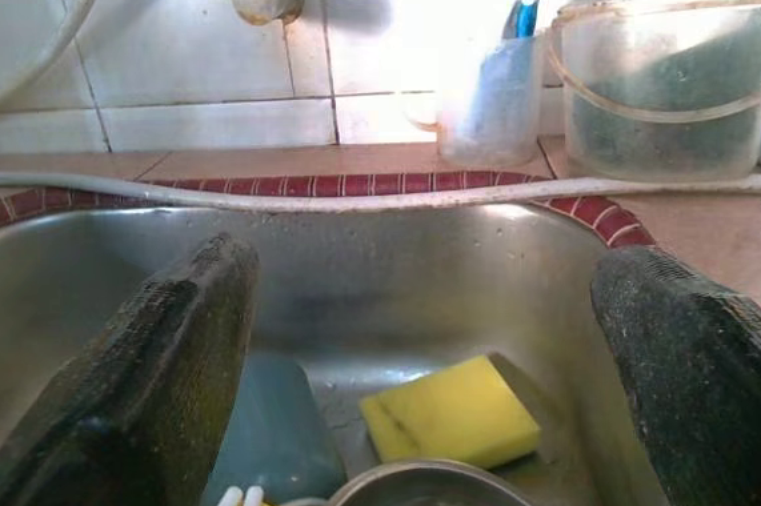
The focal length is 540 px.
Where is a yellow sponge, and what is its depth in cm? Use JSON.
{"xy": [451, 412], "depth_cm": 33.4}
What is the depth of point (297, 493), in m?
0.252
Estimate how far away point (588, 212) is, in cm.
28.9
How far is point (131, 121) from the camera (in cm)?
41.7
